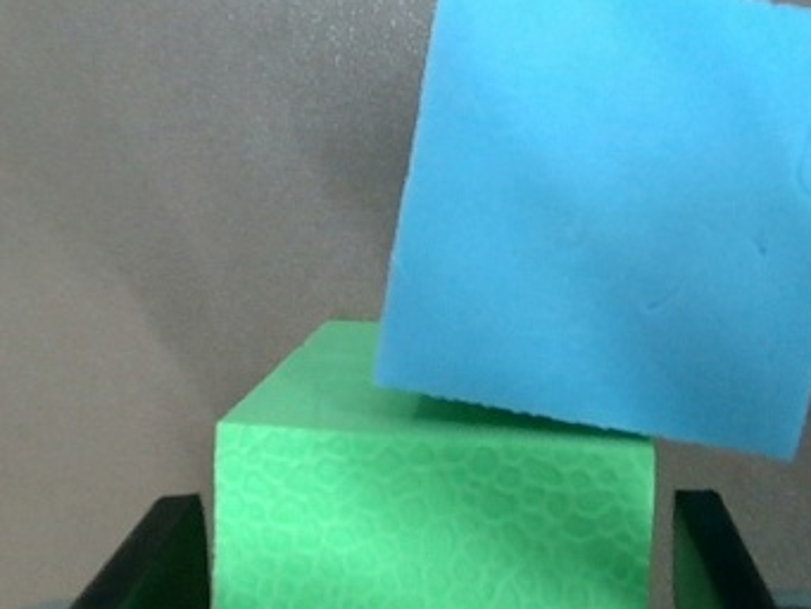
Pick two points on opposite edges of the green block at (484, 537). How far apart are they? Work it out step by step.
Actual span ≈ 5.9 cm
Edge pixels: (217, 537), (650, 537)
Span in pixels = 650 - 217 = 433 px
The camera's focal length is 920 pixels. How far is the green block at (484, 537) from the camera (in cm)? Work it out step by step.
Depth = focal length · actual span / span in pixels = 920 · 5.9 / 433 = 12.5 cm
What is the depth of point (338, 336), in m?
0.173
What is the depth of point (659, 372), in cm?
12.4
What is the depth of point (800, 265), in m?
0.122
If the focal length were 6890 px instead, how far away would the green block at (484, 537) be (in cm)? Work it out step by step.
Depth = focal length · actual span / span in pixels = 6890 · 5.9 / 433 = 93.9 cm
